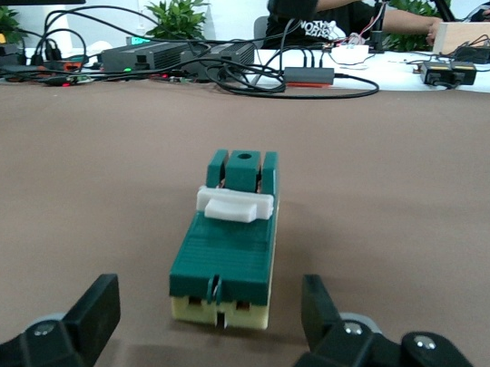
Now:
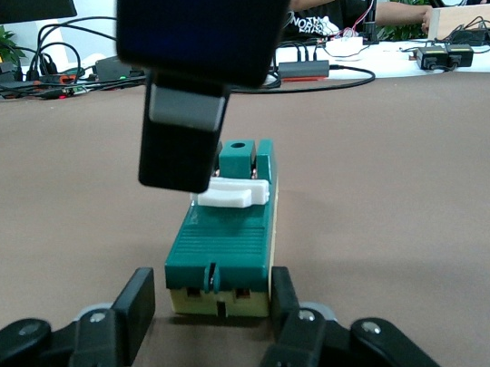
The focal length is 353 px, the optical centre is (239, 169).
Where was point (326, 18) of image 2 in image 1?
[333, 23]
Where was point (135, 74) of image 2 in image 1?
[141, 67]
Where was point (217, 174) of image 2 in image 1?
[222, 184]
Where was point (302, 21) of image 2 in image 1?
[309, 24]
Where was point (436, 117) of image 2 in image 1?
[436, 136]
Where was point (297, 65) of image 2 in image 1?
[302, 71]
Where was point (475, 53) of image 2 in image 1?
[479, 71]
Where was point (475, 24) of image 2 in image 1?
[480, 42]
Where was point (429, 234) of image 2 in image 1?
[424, 257]
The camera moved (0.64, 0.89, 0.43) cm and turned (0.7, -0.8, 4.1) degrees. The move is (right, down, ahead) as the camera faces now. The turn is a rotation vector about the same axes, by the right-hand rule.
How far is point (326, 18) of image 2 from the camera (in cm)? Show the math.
Same point in image 1: (333, 23)
Lens distortion: small
With the camera's turn undone = (333, 23) rotated by (-0.7, 0.8, -4.1) degrees = (327, 21)
Parallax in y = 21 - 18 = 3 px, too small to triangulate
Estimated depth ≈ 172.3 cm
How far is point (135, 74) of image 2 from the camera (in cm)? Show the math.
Same point in image 1: (141, 67)
Lens distortion: small
With the camera's turn undone = (141, 67) rotated by (-0.7, 0.8, -4.1) degrees = (140, 79)
Parallax in x = 140 - 135 = 5 px, too small to triangulate
Estimated depth ≈ 72.4 cm
